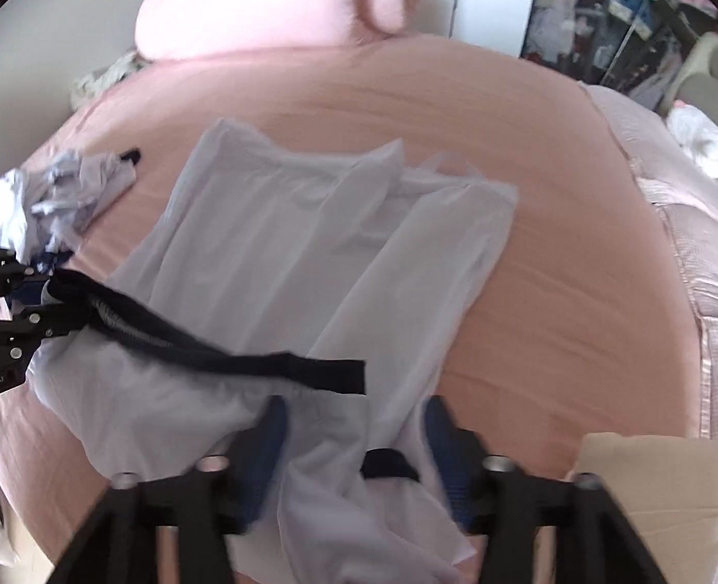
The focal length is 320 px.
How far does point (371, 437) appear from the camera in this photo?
0.15m

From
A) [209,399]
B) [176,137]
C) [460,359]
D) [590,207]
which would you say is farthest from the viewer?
[176,137]

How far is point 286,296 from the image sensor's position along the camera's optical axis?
204 millimetres

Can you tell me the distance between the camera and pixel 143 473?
0.435 feet

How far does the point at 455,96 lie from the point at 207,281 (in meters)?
0.47

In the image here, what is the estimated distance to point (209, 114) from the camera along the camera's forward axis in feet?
1.34

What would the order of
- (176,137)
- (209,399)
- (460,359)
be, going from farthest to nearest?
(176,137) → (460,359) → (209,399)

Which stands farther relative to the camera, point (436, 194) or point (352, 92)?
point (352, 92)

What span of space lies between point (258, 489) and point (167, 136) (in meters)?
0.51

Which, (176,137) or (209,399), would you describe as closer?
(209,399)

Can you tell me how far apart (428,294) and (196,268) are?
173mm

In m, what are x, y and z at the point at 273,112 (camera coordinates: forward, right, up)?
(0.390, -0.120, 0.257)

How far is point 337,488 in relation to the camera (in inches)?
5.27

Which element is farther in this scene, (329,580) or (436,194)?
(436,194)

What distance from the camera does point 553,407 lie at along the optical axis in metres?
0.17

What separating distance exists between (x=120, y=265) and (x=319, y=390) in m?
0.21

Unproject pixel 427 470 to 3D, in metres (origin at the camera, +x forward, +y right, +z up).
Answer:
(0.143, 0.036, -0.091)

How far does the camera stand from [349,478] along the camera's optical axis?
0.452 feet

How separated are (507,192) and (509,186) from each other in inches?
0.50

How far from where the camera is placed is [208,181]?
0.27 metres

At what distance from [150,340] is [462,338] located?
0.705 feet

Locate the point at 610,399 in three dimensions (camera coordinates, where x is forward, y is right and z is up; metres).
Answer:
(0.174, 0.191, -0.075)

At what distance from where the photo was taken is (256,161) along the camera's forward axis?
0.30m
